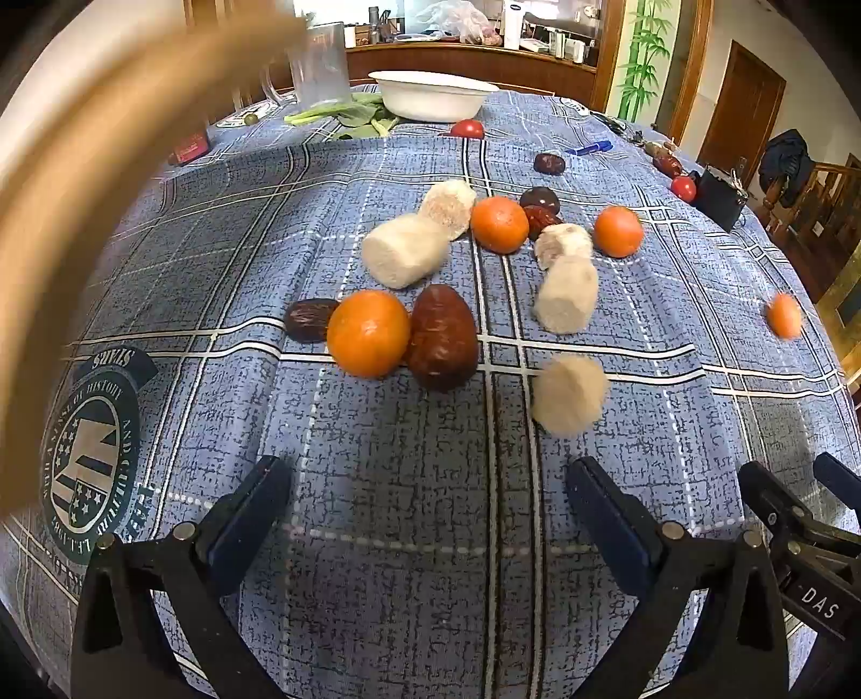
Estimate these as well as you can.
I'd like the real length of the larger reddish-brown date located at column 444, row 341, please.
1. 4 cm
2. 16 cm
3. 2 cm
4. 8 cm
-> 1.
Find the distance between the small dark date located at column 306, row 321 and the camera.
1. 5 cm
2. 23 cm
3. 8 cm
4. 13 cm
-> 4.
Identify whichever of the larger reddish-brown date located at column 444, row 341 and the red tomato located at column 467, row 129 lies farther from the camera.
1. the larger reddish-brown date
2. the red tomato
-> 2.
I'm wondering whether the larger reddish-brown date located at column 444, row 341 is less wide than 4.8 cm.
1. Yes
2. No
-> 1.
